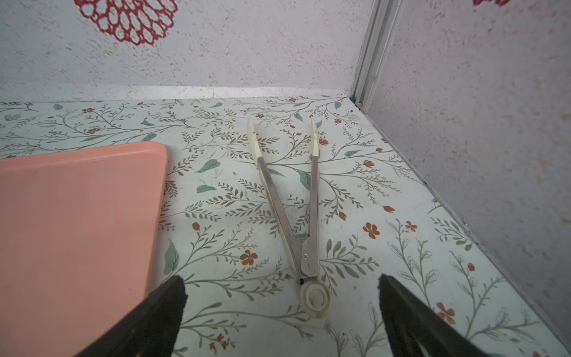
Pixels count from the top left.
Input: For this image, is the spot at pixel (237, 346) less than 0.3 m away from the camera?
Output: yes
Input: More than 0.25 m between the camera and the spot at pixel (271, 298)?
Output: no
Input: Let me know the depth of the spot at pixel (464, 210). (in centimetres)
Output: 28.0 cm
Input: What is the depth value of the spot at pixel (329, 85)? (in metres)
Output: 0.476 m
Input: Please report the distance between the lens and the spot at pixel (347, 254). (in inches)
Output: 7.5 in
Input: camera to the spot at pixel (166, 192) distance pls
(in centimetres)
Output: 22.9 cm
